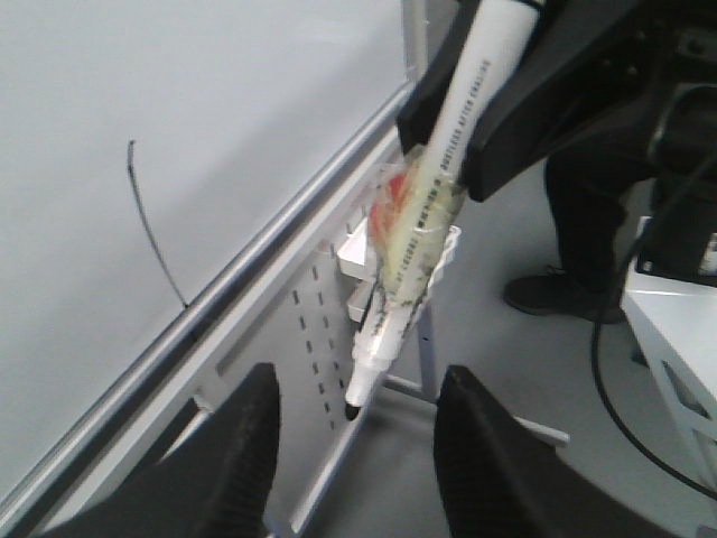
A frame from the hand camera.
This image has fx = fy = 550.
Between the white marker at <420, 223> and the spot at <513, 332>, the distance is 53 inches.
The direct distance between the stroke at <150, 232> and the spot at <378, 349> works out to 10 inches.
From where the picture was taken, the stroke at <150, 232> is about 15 inches away.
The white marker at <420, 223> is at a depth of 6 inches.
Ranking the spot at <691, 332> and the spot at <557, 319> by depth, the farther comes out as the spot at <557, 319>.
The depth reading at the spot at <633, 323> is 21 inches.
